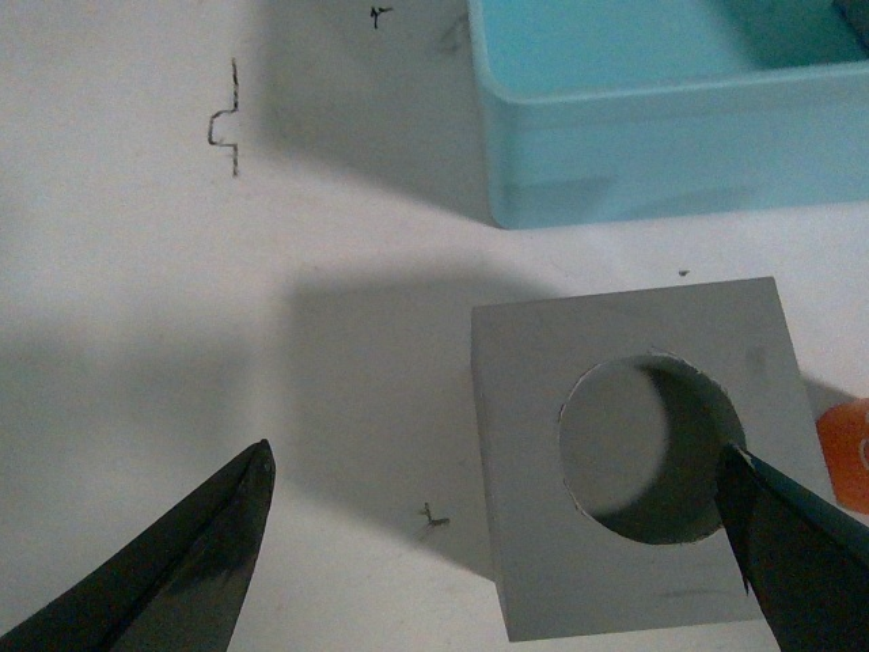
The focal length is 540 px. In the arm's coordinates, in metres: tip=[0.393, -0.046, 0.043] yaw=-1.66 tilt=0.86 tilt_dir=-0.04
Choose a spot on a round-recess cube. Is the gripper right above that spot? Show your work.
Round-recess cube: at (531, 408)
Where the gripper would land: (466, 490)
Offset right in the image: about 0.016 m
Offset up in the image: about 0.017 m
Image right, in the arm's axes = (cos(yaw), sin(yaw)) = (cos(-1.66), sin(-1.66)) = (-0.089, -0.996)
Image up, in the arm's axes = (-sin(yaw), cos(yaw)) = (0.996, -0.089)
Move = offset right * image right + offset up * image up = 0.016 * (-0.089, -0.996) + 0.017 * (0.996, -0.089) = (0.016, -0.017) m
Goal = tip + move = (0.393, -0.046) + (0.016, -0.017) = (0.409, -0.063) m
Distance to move = sqrt(0.016^2 + (-0.017)^2) = 0.023 m
Lined up (within 0.02 m)? 0.023 >= 0.02, so no
